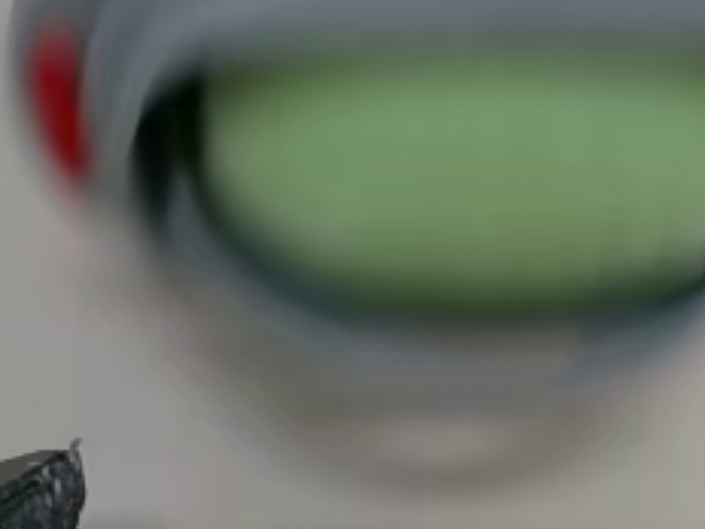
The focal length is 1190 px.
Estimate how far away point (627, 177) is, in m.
0.10
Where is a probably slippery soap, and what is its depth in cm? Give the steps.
Pixel: (460, 177)
Edge pixels: (489, 58), (492, 310)
Size in the image = √((492 − 489)² + (310 − 58)²) = 252 px
Real size ≈ 2.1 cm
Distance from the camera = focal length × real size ÷ size in the image = 1190 × 2.1 ÷ 252 = 9.9 cm
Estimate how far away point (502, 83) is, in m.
0.09
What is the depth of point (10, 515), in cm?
8.5
